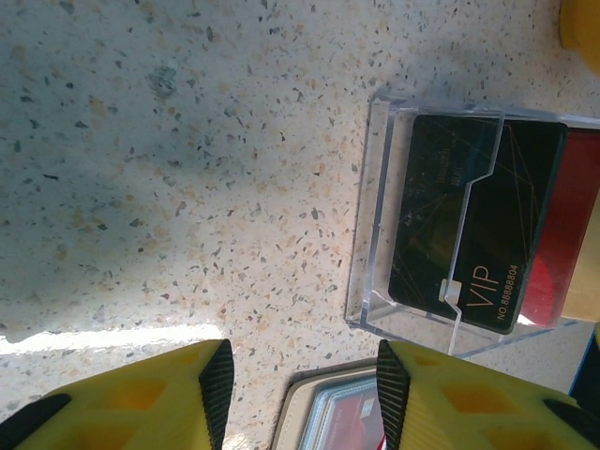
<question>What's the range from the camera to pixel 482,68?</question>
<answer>~189mm</answer>
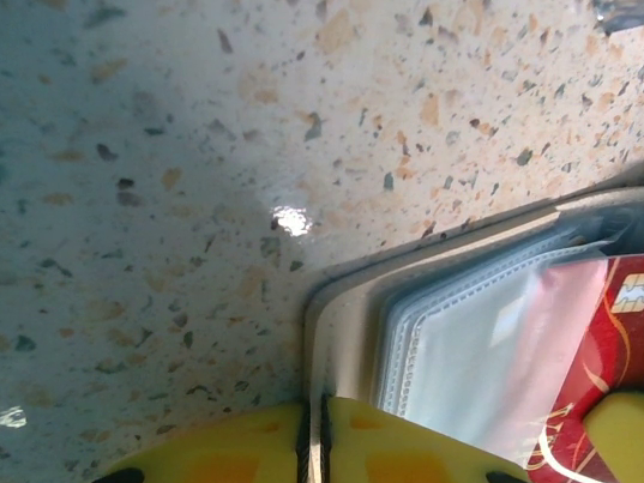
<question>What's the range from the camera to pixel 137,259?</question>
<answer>~57mm</answer>
